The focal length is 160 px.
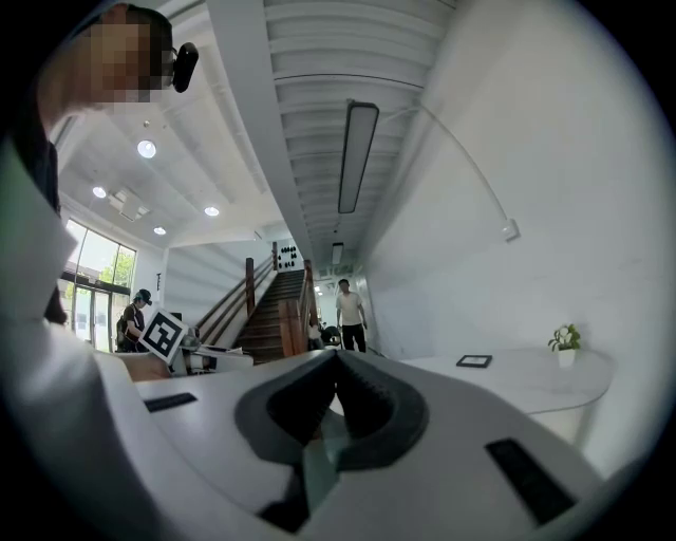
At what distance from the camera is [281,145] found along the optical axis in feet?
3.592

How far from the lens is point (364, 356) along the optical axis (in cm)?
9.6

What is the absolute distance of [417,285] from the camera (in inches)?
63.05

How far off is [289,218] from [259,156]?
39.52 inches

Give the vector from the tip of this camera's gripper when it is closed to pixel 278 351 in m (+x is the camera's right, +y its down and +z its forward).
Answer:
(-0.962, 1.211, 2.161)

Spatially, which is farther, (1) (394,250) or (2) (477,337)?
(1) (394,250)

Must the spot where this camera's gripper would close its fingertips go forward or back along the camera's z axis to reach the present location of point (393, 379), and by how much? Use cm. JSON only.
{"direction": "back", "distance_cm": 4.0}

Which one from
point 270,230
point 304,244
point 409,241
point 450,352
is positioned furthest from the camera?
point 270,230

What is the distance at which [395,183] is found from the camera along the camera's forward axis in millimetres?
1701

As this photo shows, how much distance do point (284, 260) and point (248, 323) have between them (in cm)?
210.4

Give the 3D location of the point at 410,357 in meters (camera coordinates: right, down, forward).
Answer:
(0.931, 1.145, 1.860)

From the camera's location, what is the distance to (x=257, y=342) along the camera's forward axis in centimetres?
243.6

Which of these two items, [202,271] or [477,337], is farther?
[202,271]

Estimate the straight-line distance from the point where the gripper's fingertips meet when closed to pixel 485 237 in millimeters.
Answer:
1109

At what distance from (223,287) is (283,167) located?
2.375 metres

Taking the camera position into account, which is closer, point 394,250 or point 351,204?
point 351,204

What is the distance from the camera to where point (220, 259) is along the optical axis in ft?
8.436

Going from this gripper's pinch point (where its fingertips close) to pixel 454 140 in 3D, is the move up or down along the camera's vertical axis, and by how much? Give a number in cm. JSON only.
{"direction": "up", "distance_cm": 94.1}

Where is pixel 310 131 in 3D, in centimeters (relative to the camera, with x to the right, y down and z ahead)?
(-26.8, -125.2, 114.9)

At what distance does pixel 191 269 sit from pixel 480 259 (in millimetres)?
3176

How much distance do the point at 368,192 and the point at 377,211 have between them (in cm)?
40.4

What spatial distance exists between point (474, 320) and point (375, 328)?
270.6cm

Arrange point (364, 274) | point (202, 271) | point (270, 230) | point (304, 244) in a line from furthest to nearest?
point (270, 230) → point (364, 274) → point (304, 244) → point (202, 271)

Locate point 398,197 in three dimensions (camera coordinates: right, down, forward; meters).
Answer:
(0.687, -0.867, 1.705)

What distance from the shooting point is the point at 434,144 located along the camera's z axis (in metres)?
0.946

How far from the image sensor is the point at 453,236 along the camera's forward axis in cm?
100.9

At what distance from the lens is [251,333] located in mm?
2642
